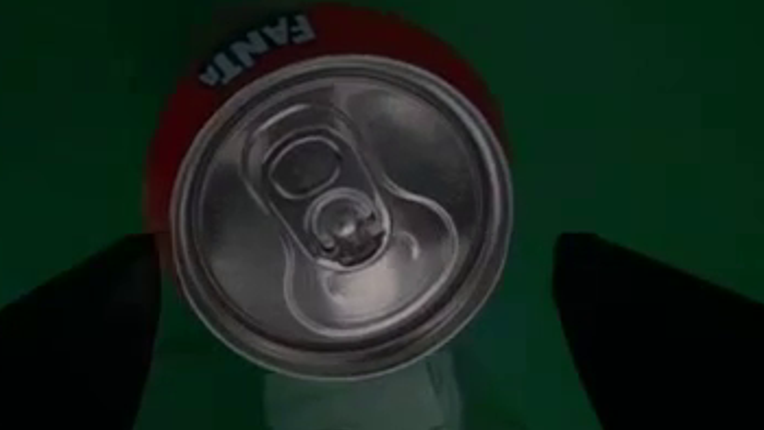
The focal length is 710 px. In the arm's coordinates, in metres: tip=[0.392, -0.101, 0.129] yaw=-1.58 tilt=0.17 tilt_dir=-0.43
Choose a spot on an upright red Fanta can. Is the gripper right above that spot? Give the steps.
Upright red Fanta can: pixel (339, 217)
Where the gripper would land: (347, 255)
Offset right in the image: about -0.001 m
Offset up in the image: about 0.007 m
Image right, in the arm's axes = (cos(yaw), sin(yaw)) = (cos(-1.58), sin(-1.58)) = (-0.009, -1.000)
Image up, in the arm's axes = (-sin(yaw), cos(yaw)) = (1.000, -0.009)
Move = offset right * image right + offset up * image up = -0.001 * (-0.009, -1.000) + 0.007 * (1.000, -0.009) = (0.007, 0.001) m
Target = tip + move = (0.392, -0.101) + (0.007, 0.001) = (0.399, -0.100) m
Length of the move = sqrt(0.007^2 + 0.001^2) = 0.007 m
Lined up (within 0.02 m)? 0.007 < 0.02, so yes
